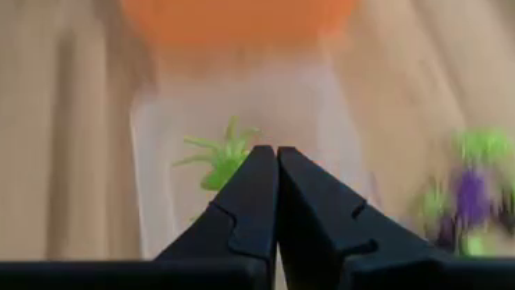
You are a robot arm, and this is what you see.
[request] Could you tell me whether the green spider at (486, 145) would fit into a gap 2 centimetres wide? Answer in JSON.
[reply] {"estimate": false}
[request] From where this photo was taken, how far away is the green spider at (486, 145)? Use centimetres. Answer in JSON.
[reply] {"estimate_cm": 31.5}
